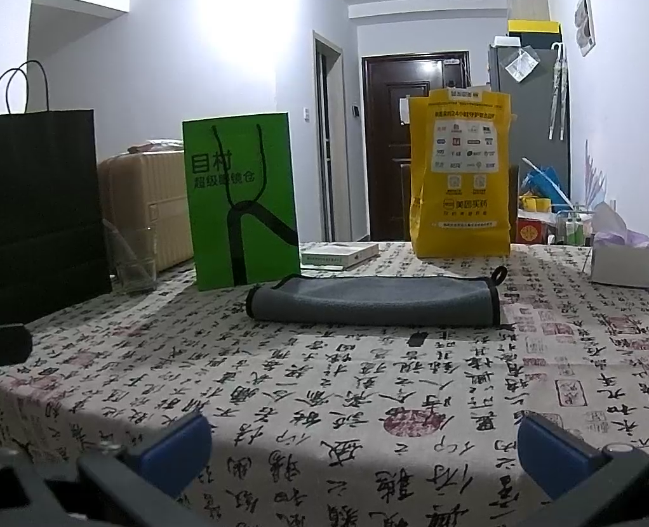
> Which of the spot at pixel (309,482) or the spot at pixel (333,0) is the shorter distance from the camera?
the spot at pixel (309,482)
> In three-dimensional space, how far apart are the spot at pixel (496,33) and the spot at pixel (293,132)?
9.0 ft
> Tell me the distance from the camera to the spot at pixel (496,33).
14.6 ft
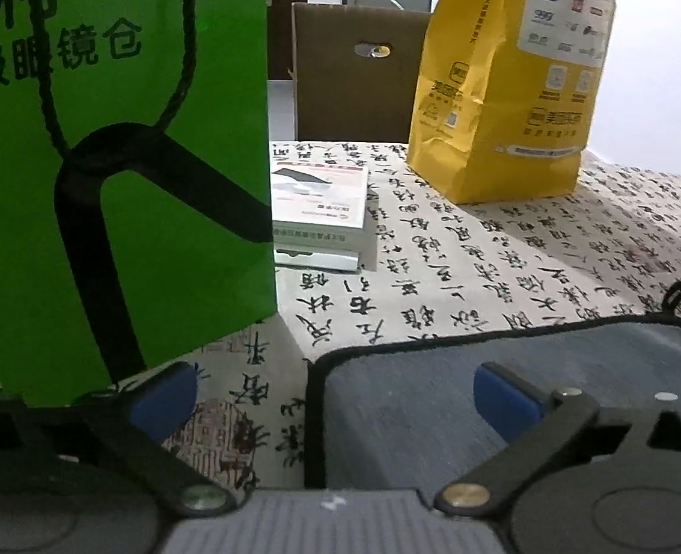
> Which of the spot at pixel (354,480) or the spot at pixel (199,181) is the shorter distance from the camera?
the spot at pixel (354,480)
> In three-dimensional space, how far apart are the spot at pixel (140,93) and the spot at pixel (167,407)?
0.4 ft
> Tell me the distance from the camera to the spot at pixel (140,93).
0.5 ft
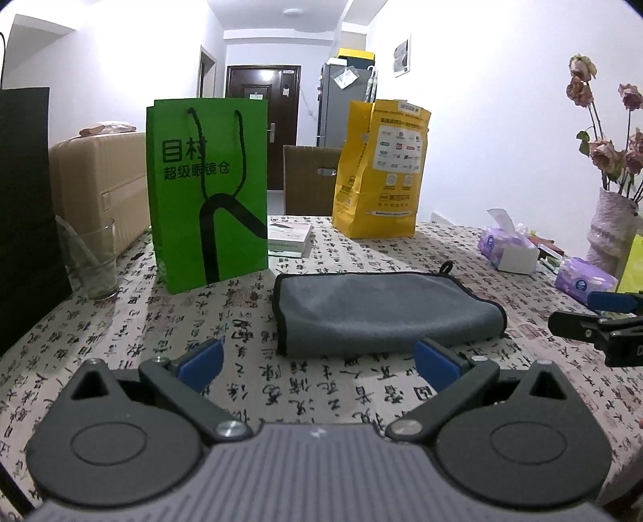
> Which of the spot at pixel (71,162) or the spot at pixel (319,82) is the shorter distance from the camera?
the spot at pixel (71,162)
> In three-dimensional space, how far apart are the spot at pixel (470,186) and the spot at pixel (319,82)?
12.6 ft
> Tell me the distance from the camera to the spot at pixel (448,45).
4.2 ft
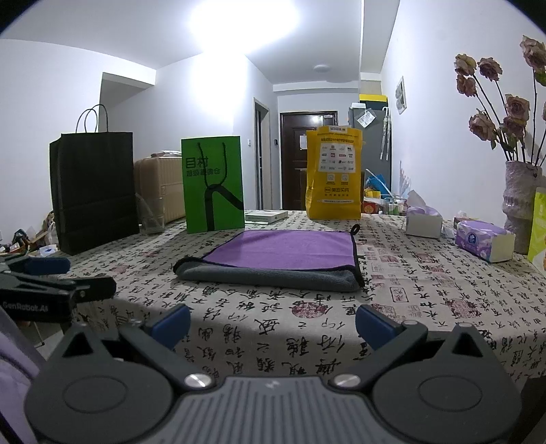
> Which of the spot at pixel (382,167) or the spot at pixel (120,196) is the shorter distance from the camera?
the spot at pixel (120,196)
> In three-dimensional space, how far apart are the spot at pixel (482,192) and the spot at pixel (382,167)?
8.0 ft
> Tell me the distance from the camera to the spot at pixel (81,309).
1.2 ft
